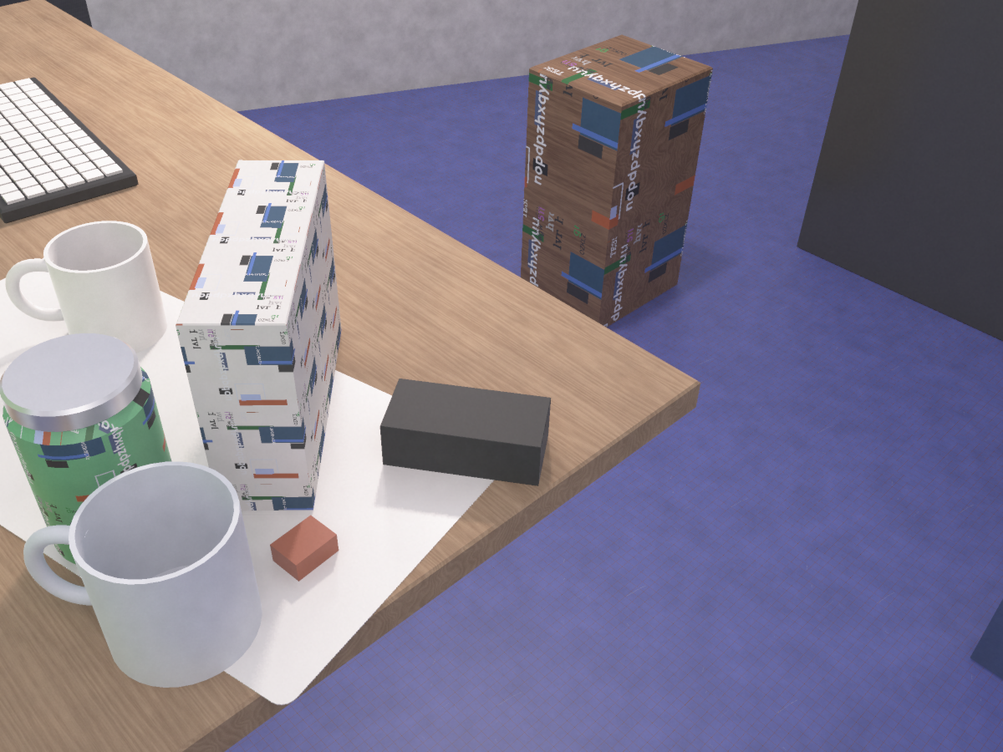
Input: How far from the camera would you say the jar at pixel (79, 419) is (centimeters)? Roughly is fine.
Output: The camera is 52 cm from the jar at pixel (79, 419).
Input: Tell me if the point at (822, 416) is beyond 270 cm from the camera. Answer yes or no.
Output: No.
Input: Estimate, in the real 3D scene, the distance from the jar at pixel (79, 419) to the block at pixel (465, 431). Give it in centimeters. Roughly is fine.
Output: Around 24 cm.
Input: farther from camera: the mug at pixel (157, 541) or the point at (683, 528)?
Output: It would be the point at (683, 528).
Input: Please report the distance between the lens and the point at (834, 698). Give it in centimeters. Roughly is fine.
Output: Looks like 155 cm.
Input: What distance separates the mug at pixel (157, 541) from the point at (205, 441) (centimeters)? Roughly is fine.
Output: Roughly 7 cm.
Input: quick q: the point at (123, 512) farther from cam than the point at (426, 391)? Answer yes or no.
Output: No.
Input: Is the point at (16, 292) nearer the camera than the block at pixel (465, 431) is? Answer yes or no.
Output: No.
